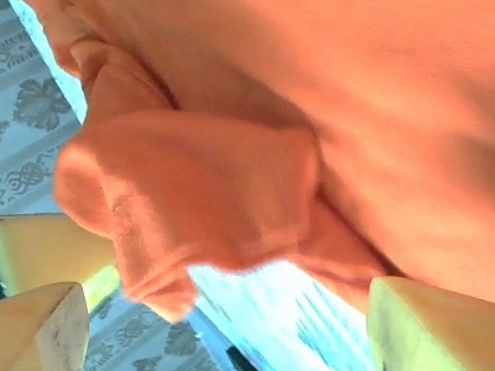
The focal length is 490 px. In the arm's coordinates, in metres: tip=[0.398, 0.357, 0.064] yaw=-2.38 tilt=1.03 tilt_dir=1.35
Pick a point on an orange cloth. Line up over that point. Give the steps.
Orange cloth: pixel (334, 30)
Going straight down, the gripper lands at: (404, 165)
Error right in the image ≈ -0.027 m
Error up in the image ≈ 0.022 m
Image right, in the arm's axes = (cos(yaw), sin(yaw)) = (cos(-2.38), sin(-2.38)) = (-0.724, -0.690)
Image up, in the arm's axes = (-sin(yaw), cos(yaw)) = (0.690, -0.724)
Move = error right × image right + error up × image up = -0.027 × (-0.724, -0.690) + 0.022 × (0.690, -0.724) = (0.035, 0.003) m
Goal = tip + move = (0.398, 0.357) + (0.035, 0.003) = (0.433, 0.360) m
Length of the move = √(0.035² + 0.003²) = 0.035 m
Already lined up (within 0.02 m)? 0.035 ≥ 0.02, so no
